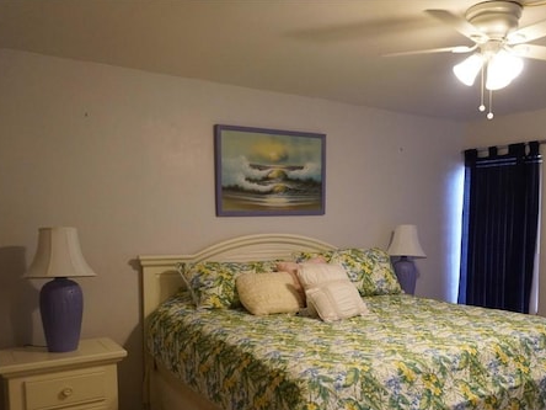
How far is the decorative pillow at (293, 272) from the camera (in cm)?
332.6
